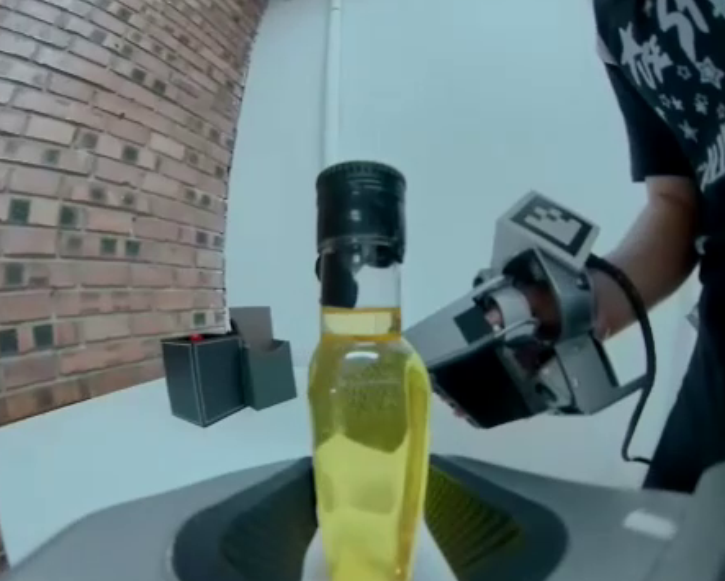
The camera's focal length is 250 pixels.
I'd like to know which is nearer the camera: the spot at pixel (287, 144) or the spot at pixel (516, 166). spot at pixel (516, 166)
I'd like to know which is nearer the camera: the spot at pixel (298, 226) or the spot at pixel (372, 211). spot at pixel (372, 211)
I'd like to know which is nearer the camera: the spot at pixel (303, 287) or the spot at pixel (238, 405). spot at pixel (238, 405)
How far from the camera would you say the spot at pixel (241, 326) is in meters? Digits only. 0.377
